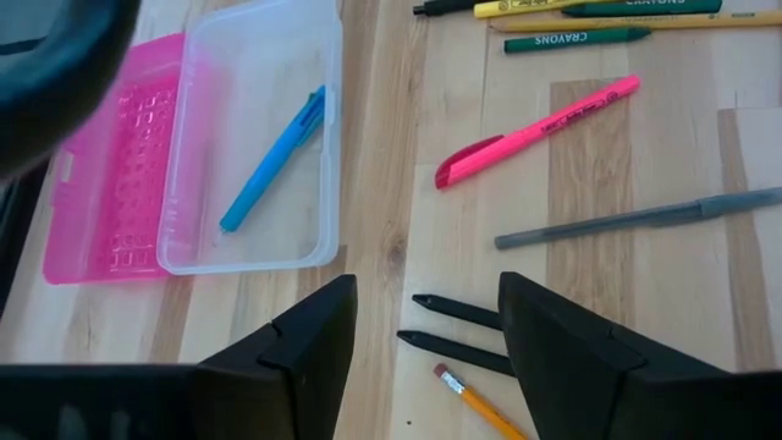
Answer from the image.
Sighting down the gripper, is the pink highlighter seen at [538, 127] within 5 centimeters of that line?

No.

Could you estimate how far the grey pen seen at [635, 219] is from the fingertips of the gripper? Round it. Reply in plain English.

Straight-line range from the fingertips to the grey pen seen at [635, 219]: 17 centimeters.

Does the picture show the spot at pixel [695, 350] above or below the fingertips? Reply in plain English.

In the picture, the spot at pixel [695, 350] is below the fingertips.

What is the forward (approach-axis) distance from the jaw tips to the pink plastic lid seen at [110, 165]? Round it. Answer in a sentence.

Depth-wise, along the approach, the pink plastic lid seen at [110, 165] lies in front of the fingers by 27 centimeters.

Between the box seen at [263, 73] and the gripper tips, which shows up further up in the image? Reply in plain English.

The box seen at [263, 73] is further up in the image.

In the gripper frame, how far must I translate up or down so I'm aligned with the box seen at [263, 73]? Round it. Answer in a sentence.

The gripper's vertical error to the box seen at [263, 73], expressed in its own frame, is 6 centimeters up.

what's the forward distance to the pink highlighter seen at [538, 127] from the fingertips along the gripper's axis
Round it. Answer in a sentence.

Projected onto the approach axis, the distance from the fingertips to the pink highlighter seen at [538, 127] comes to 16 centimeters.

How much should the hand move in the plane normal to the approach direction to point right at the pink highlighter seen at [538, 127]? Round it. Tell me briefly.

Shift 8 centimeters right and 3 centimeters up.

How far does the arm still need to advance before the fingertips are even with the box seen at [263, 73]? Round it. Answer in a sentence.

The forward distance from the fingertips along the tool axis to the box seen at [263, 73] is 27 centimeters.

